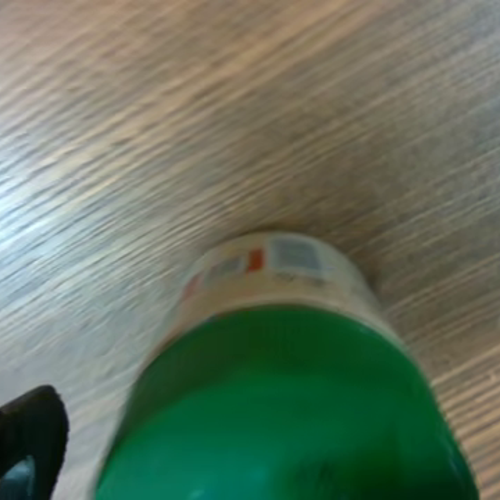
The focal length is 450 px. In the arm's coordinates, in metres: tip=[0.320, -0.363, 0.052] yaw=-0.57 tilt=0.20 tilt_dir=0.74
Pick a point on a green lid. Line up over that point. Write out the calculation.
Green lid: at (282, 410)
Going straight down, the gripper lands at: (282, 303)
Offset right in the picture ≈ -0.002 m
Offset up in the picture ≈ 0.018 m (measured parallel to the ground, though from here the point appears below the landing spot)
Picture right, in the arm's axes = (cos(yaw), sin(yaw)) = (cos(-0.57), sin(-0.57)) = (0.842, -0.540)
Picture up, in the arm's axes = (-sin(yaw), cos(yaw)) = (0.540, 0.842)
Move = offset right × picture right + offset up × picture up = -0.002 × (0.842, -0.540) + 0.018 × (0.540, 0.842) = (0.008, 0.016) m
New position = tip + move = (0.320, -0.363) + (0.008, 0.016) = (0.328, -0.347) m
Distance to move = √(0.008² + 0.016²) = 0.018 m
Lined up to begin with (within 0.02 m)? 0.018 < 0.02, so yes
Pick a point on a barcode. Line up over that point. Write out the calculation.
Barcode: at (295, 257)
Going straight down, the gripper lands at: (282, 303)
Offset right in the picture ≈ 0.002 m
Offset up in the picture ≈ 0.024 m
Picture right, in the arm's axes = (cos(yaw), sin(yaw)) = (cos(-0.57), sin(-0.57)) = (0.842, -0.540)
Picture up, in the arm's axes = (-sin(yaw), cos(yaw)) = (0.540, 0.842)
Move = offset right × picture right + offset up × picture up = 0.002 × (0.842, -0.540) + 0.024 × (0.540, 0.842) = (0.015, 0.019) m
New position = tip + move = (0.320, -0.363) + (0.015, 0.019) = (0.335, -0.344) m
Distance to move = √(0.015² + 0.019²) = 0.024 m
Lined up to begin with (within 0.02 m)? 0.024 ≥ 0.02, so no
